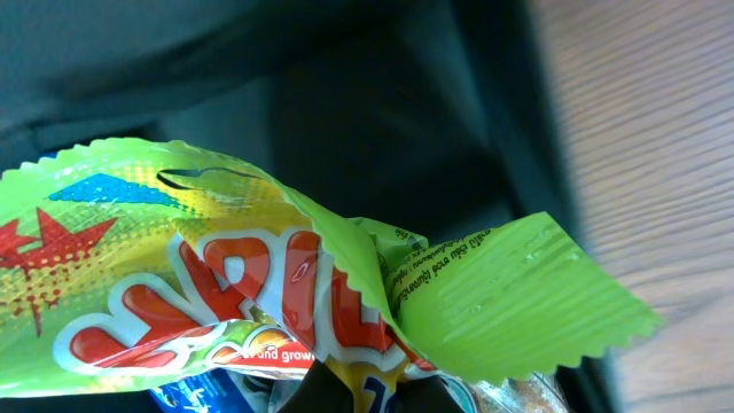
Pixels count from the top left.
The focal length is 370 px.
The estimated depth of the spot at pixel <588, 304> from the camera is 69 mm.
The spot at pixel <479, 124> is at a depth of 157 mm.
The distance from the camera to the spot at pixel <669, 185> comes out to 164 mm.
From where the picture was taken, the spot at pixel <405, 68> is about 151 mm away.
The 3D distance between the spot at pixel <302, 270> and the spot at pixel <405, 68> comes to 100 mm.
